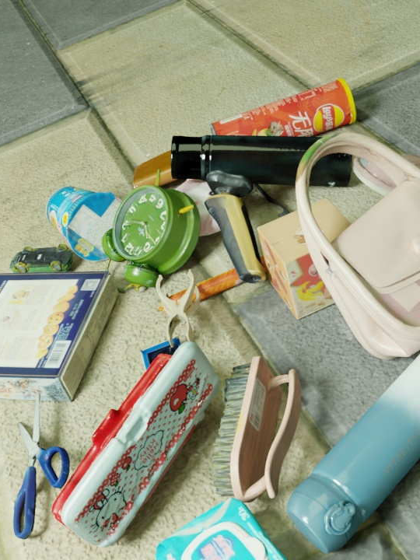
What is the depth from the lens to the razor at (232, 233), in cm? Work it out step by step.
Edges: (225, 172), (243, 281)
True size parallel to the image plane ≈ 13.9 cm
Size in pixels = √((243 - 225)² + (281 - 172)²) = 110 px
Focal length ≈ 710 px
Depth = focal length × true size / size in pixels = 710 × 13.9 / 110 = 89.7 cm
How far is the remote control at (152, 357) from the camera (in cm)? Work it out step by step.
Edges: (155, 345), (180, 413)
True size parallel to the image plane ≈ 8.0 cm
Size in pixels = √((180 - 155)² + (413 - 345)²) = 72 px
Depth = focal length × true size / size in pixels = 710 × 8.0 / 72 = 78.9 cm
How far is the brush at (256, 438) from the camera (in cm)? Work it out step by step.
Edges: (262, 358), (237, 499)
True size parallel to the image plane ≈ 14.0 cm
Size in pixels = √((262 - 237)² + (499 - 358)²) = 143 px
Depth = focal length × true size / size in pixels = 710 × 14.0 / 143 = 69.5 cm
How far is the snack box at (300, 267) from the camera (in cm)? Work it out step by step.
Edges: (292, 211), (332, 304)
True size parallel to the image plane ≈ 11.8 cm
Size in pixels = √((332 - 292)² + (304 - 211)²) = 101 px
Depth = focal length × true size / size in pixels = 710 × 11.8 / 101 = 83.0 cm
